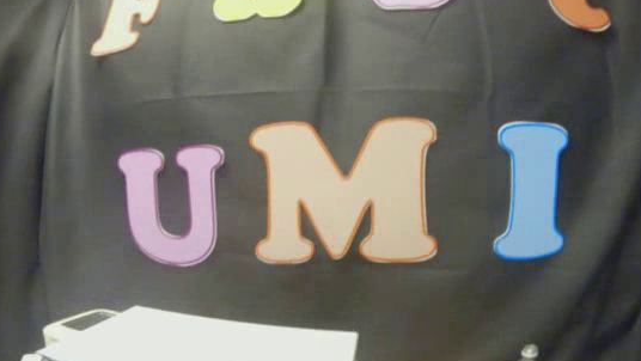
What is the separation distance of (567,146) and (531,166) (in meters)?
0.102

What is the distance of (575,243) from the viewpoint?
665 millimetres

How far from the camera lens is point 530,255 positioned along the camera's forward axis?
68.8 cm

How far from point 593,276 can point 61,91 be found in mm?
1384

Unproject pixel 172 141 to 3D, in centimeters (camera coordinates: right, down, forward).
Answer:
(-33.2, -10.5, 82.5)

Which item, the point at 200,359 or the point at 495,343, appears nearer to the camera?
the point at 200,359

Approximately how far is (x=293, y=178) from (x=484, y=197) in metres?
0.391

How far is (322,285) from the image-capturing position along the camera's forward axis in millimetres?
766

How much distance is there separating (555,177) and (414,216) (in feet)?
1.038

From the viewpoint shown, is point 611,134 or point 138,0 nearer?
point 611,134

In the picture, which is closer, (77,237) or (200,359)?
(200,359)

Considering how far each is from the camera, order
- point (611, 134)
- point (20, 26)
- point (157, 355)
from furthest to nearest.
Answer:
point (20, 26)
point (611, 134)
point (157, 355)

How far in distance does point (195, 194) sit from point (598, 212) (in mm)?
868

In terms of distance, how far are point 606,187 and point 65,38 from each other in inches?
57.03

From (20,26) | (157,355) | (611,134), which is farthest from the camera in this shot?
(20,26)

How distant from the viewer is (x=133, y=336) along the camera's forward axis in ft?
1.558

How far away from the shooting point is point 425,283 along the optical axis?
0.728 meters

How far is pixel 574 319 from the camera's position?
25.96 inches

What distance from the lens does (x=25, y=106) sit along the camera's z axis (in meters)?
0.825

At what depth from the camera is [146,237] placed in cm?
80.8

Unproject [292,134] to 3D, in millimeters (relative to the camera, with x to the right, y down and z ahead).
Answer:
(-57, -109, 794)

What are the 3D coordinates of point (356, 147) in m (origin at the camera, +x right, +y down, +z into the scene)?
(0.074, -0.076, 0.774)

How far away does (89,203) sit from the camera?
0.822 meters
